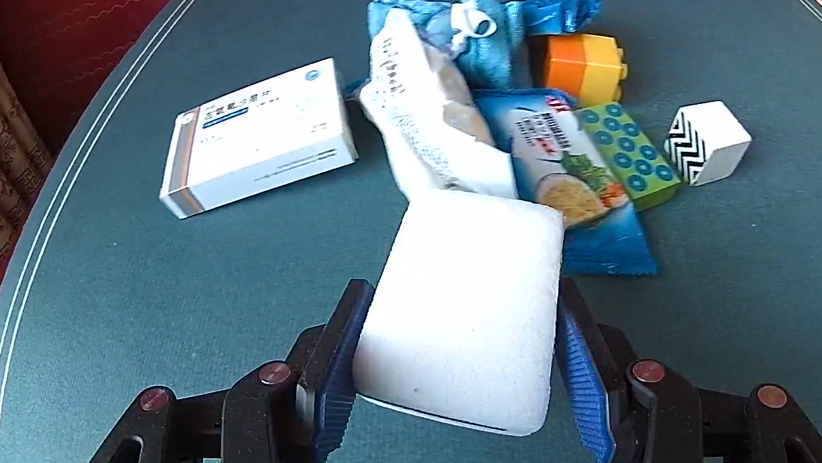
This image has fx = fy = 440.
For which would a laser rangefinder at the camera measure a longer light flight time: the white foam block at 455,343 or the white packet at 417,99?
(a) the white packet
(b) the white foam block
a
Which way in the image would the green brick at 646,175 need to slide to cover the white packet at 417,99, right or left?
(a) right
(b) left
b
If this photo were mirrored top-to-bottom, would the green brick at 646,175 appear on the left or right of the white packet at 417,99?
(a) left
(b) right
b
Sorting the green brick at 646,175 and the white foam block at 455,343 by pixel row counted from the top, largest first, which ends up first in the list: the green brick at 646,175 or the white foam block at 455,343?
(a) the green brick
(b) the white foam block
b
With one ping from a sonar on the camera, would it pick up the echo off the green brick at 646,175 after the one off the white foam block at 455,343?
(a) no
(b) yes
b
